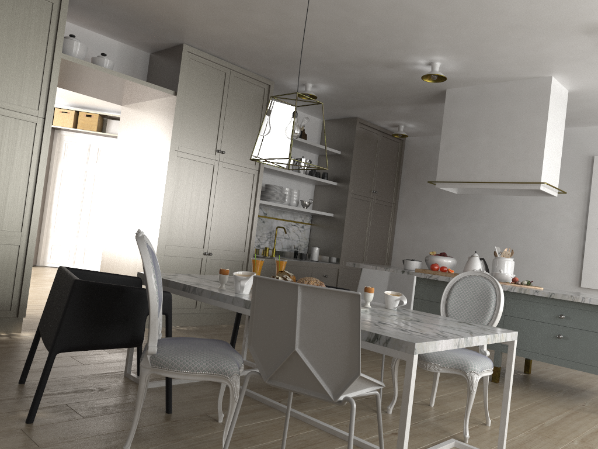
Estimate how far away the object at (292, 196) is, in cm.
590.8
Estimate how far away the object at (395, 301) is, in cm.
256.9
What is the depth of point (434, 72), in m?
4.004
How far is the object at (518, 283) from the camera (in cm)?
398.2
